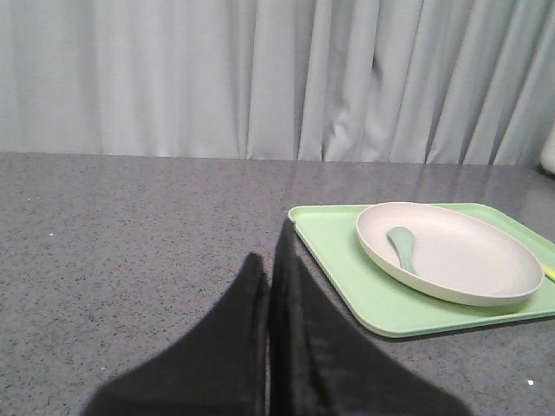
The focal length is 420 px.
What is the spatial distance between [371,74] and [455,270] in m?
0.465

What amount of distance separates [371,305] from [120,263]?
0.273 meters

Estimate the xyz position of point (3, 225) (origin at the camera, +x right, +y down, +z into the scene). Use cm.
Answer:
(-32.3, 4.4, 50.5)

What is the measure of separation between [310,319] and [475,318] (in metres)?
0.435

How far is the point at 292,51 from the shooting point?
77.1cm

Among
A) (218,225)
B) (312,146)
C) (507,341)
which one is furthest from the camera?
(312,146)

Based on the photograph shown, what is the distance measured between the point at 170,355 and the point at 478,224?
628mm

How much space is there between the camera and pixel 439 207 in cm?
64.2

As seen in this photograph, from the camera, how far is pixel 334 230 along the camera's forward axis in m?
0.596

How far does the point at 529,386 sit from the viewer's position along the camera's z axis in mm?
376

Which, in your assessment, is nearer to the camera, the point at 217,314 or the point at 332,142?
the point at 217,314

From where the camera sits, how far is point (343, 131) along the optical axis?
0.880m

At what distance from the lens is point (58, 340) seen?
35.6 cm

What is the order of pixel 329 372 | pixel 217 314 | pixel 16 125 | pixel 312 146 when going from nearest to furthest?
pixel 329 372
pixel 217 314
pixel 16 125
pixel 312 146

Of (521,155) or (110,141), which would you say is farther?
(521,155)

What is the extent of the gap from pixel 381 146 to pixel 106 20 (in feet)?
1.894

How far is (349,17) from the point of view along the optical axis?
795mm

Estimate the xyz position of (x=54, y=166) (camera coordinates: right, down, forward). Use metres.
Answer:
(-0.357, -0.035, 0.683)

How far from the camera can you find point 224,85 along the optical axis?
770mm

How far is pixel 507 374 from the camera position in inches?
15.19

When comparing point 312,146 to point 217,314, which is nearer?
point 217,314

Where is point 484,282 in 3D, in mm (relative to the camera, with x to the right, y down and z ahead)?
(247, 113, 514)

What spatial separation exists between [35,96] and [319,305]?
74.1cm
